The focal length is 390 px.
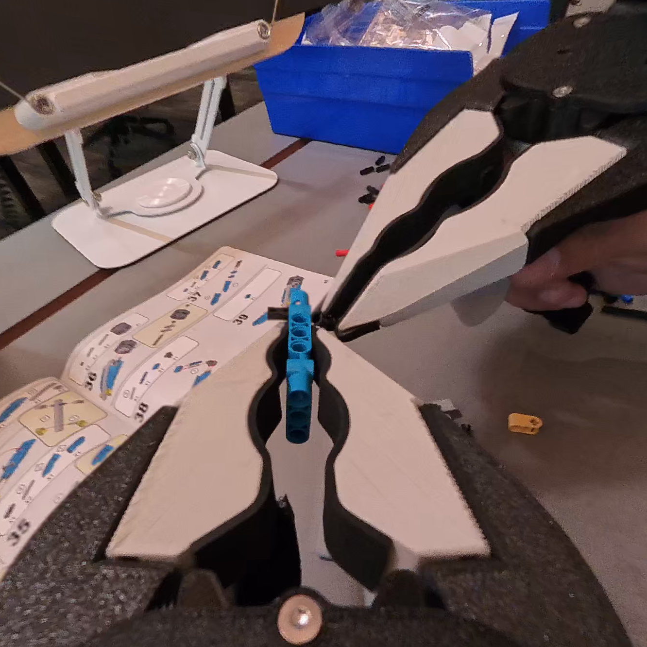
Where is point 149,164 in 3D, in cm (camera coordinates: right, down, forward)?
(-23.3, -20.6, 54.0)

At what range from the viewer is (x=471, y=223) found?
0.13 meters

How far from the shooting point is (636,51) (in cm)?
14.7

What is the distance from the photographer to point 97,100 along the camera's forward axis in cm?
28.6

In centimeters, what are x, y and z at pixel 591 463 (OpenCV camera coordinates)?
(13.7, 7.3, 20.0)

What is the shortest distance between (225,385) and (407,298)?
6.7 cm

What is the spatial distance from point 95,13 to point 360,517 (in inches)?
14.62

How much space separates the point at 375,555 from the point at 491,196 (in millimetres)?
118

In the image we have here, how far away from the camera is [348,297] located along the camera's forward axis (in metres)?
0.14

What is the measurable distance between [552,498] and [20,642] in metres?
0.21

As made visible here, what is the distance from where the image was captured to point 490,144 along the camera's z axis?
0.494 ft

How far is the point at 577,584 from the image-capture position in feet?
0.19

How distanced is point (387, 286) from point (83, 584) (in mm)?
111

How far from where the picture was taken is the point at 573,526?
0.584ft

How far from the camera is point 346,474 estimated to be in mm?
74

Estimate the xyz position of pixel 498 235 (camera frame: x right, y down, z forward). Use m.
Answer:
(0.053, -0.026, 0.127)

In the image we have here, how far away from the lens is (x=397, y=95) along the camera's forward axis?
0.44 meters
